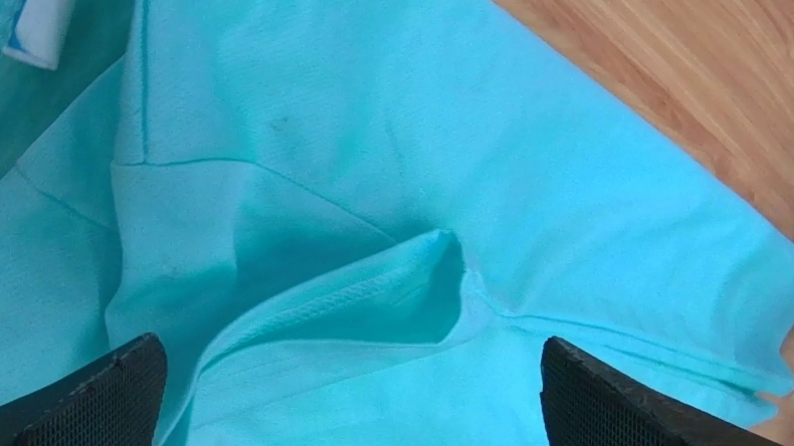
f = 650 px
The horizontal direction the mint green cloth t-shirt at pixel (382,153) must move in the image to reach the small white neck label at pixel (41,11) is left.
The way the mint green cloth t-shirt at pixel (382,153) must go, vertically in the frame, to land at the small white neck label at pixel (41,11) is up.
